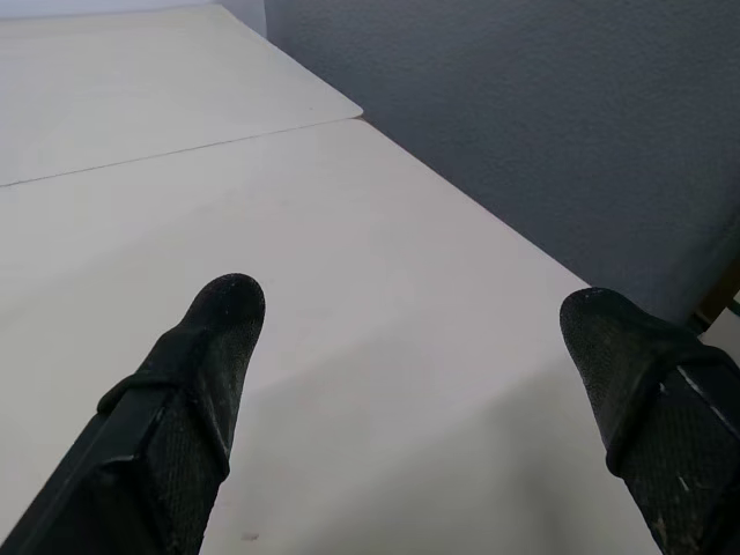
How far into the scene is the grey wall seen at (x=522, y=126), counting from the camera?
[A] 38.0 inches [B] 17.4 inches [C] 3.7 inches [D] 8.0 inches

B

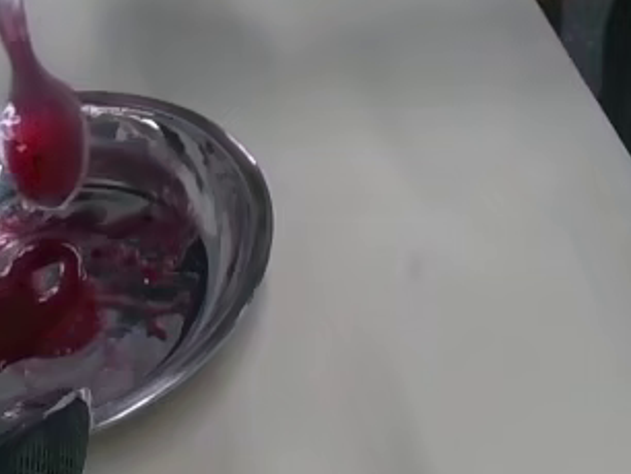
How far into the scene is the dish seen at (x=205, y=184), counting from the camera?
[A] 23.3 inches [B] 15.2 inches [C] 35.8 inches [D] 9.9 inches

D

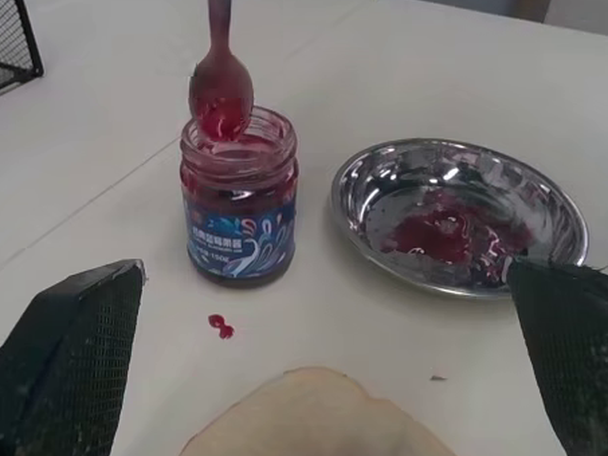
How far into the scene is the small jam drop seen at (x=219, y=327), counting from the camera?
[A] 10.0 inches [B] 3.3 inches [C] 5.7 inches

A

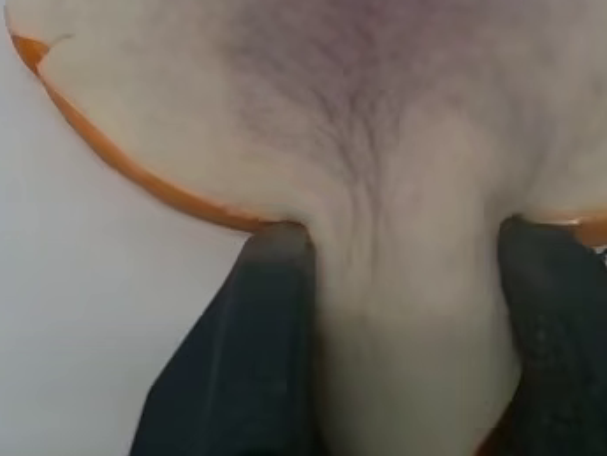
How far into the scene is the bread slice seen at (x=396, y=16), counting from the camera?
[A] 4.3 inches [B] 2.8 inches

A

